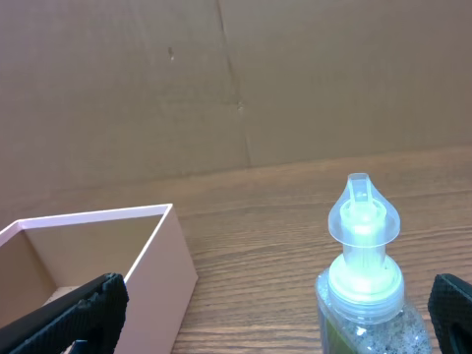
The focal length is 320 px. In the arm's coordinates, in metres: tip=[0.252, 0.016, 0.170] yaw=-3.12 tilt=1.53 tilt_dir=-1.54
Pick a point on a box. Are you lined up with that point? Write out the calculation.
Box: pixel (50, 252)
Where the gripper would land if lowered straight down: below the picture
Offset right in the picture ≈ -0.287 m
Offset up in the picture ≈ 0.220 m
Picture right, in the arm's axes = (cos(yaw), sin(yaw)) = (cos(-3.12), sin(-3.12)) = (-1.000, -0.022)
Picture up, in the arm's axes = (-sin(yaw), cos(yaw)) = (0.022, -1.000)
Move = offset right × picture right + offset up × picture up = -0.287 × (-1.000, -0.022) + 0.220 × (0.022, -1.000) = (0.292, -0.214) m
Target = tip + move = (0.252, 0.016) + (0.292, -0.214) = (0.544, -0.198) m
Length of the move = √(0.292² + (-0.214)²) = 0.362 m
Lined up (within 0.02 m)? 0.362 ≥ 0.02, so no
